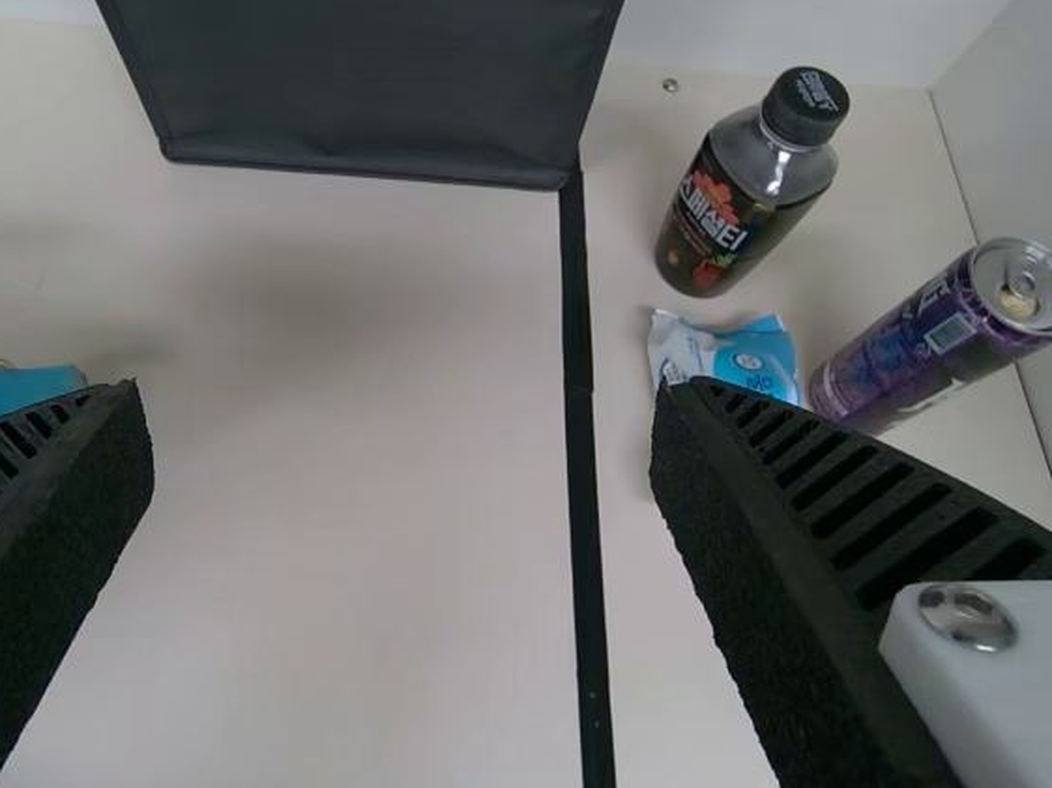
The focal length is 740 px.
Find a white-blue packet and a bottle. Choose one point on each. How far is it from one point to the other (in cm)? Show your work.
White-blue packet: pixel (734, 356), depth ≈ 42.9 cm
Bottle: pixel (749, 184), depth ≈ 40.8 cm
Difference in the image plane ≈ 9.6 cm
Depth difference = 42.9 - 40.8 = 2.1 cm
Distance = sqrt(difference in the image plane^2 + depth difference^2) = sqrt(9.6^2 + 2.1^2) = 9.8 cm
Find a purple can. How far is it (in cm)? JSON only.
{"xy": [931, 345], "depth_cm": 37.9}
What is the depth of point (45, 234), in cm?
49.6
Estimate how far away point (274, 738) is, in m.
0.380
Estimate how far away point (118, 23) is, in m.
0.424
